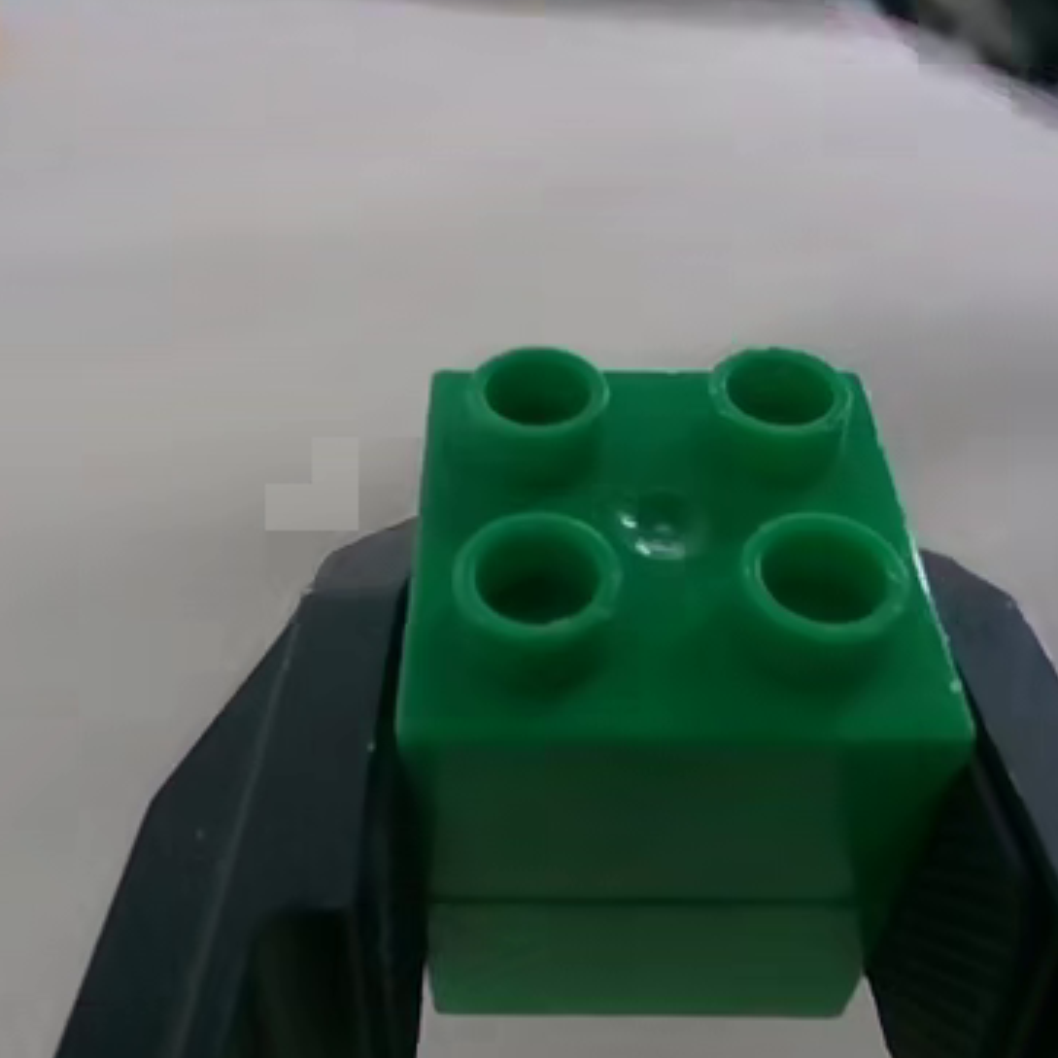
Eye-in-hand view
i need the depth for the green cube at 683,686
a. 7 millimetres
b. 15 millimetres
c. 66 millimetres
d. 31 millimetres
c
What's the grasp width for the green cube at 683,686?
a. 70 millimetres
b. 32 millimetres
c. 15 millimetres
b
